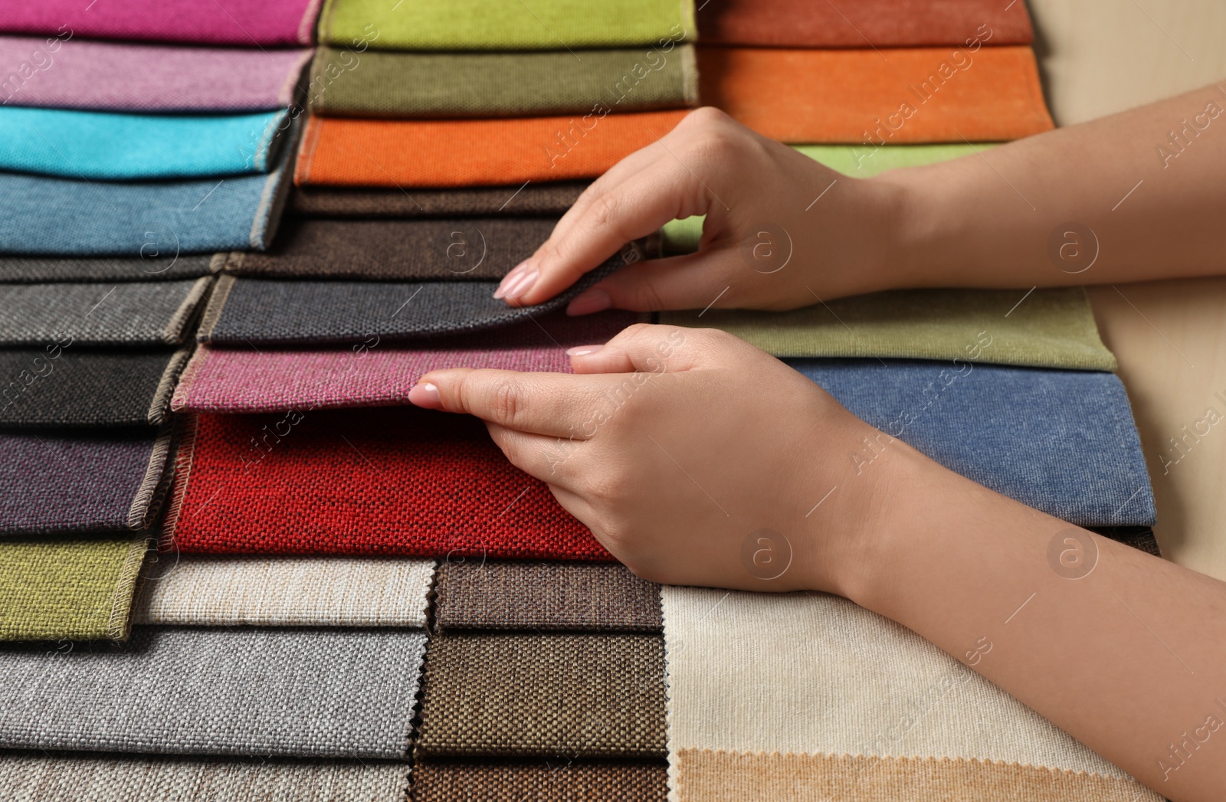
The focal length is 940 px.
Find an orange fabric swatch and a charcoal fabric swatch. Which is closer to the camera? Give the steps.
Orange fabric swatch: pixel (471, 150), depth ≈ 43.2 cm
Charcoal fabric swatch: pixel (369, 309), depth ≈ 38.0 cm
Comparison: 38.0 < 43.2
Answer: charcoal fabric swatch
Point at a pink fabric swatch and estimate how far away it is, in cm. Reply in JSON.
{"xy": [377, 367], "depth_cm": 35.6}
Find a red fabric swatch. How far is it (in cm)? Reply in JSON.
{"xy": [361, 488], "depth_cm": 35.2}
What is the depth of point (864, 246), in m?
0.39
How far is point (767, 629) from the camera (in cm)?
33.2
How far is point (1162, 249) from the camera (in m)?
0.40
